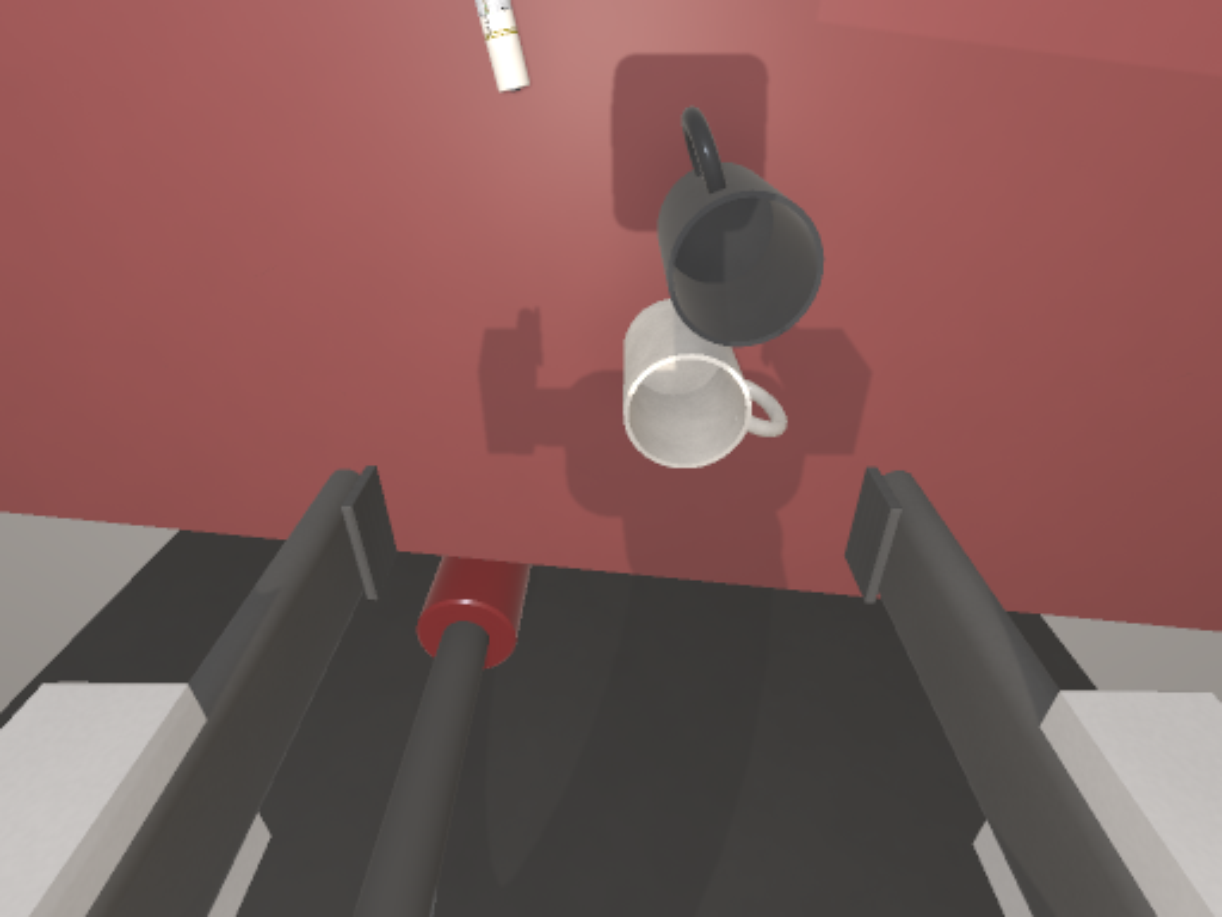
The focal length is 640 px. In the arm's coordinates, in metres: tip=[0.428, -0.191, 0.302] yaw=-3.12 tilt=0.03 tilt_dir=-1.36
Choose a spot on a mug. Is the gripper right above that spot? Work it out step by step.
Mug: at (736, 249)
Going straight down, the gripper lands at: (623, 217)
Gap right in the image ≈ 0.074 m
Gap up in the image ≈ -0.019 m
Image right, in the arm's axes = (cos(yaw), sin(yaw)) = (cos(-3.12), sin(-3.12)) = (-1.000, -0.022)
Image up, in the arm's axes = (-sin(yaw), cos(yaw)) = (0.022, -1.000)
Move = gap right * image right + gap up * image up = 0.074 * (-1.000, -0.022) + (-0.019) * (0.022, -1.000) = (-0.074, 0.017) m
New position = tip + move = (0.428, -0.191) + (-0.074, 0.017) = (0.354, -0.174) m
Length of the move = sqrt((-0.074)^2 + 0.017^2) = 0.076 m
Lined up (within 0.02 m)? 0.076 >= 0.02, so no
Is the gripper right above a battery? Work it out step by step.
Battery: at (502, 44)
Going straight down, the gripper lands at: (623, 217)
Gap right in the image ≈ -0.065 m
Gap up in the image ≈ 0.093 m
Image right, in the arm's axes = (cos(yaw), sin(yaw)) = (cos(-3.12), sin(-3.12)) = (-1.000, -0.022)
Image up, in the arm's axes = (-sin(yaw), cos(yaw)) = (0.022, -1.000)
Move = gap right * image right + gap up * image up = -0.065 * (-1.000, -0.022) + 0.093 * (0.022, -1.000) = (0.067, -0.092) m
New position = tip + move = (0.428, -0.191) + (0.067, -0.092) = (0.495, -0.283) m
Length of the move = sqrt(0.067^2 + (-0.092)^2) = 0.114 m
Lined up (within 0.02 m)? 0.114 >= 0.02, so no
